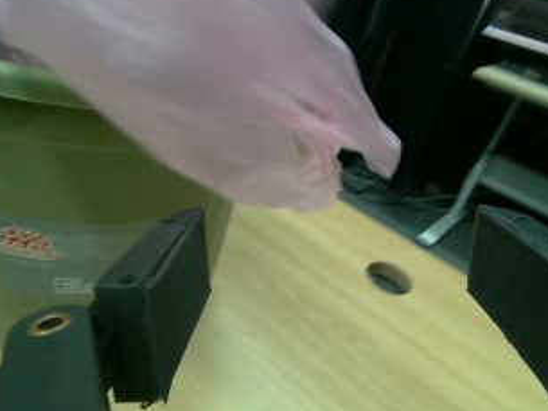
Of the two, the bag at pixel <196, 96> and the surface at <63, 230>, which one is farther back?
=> That would be the surface at <63, 230>.
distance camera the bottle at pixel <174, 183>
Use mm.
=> This image doesn't seem to have a bottle in it.
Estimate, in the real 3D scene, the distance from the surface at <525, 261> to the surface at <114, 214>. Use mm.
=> Straight line: 168 mm.
